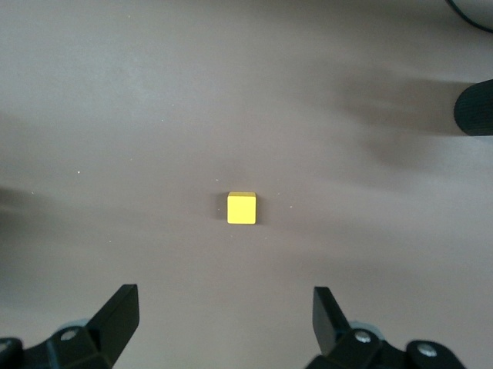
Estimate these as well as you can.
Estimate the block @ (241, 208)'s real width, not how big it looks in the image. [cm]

5.3cm

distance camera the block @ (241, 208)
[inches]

20.7in

